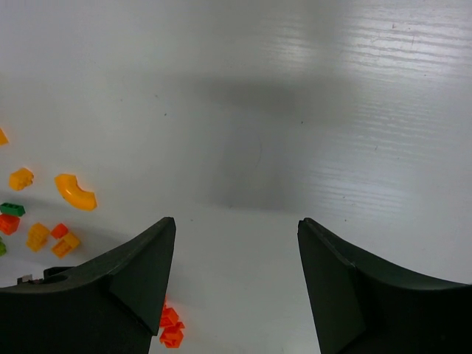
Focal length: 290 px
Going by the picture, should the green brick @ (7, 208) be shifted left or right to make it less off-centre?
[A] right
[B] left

[A]

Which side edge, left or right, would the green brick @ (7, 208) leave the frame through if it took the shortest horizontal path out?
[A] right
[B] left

[B]

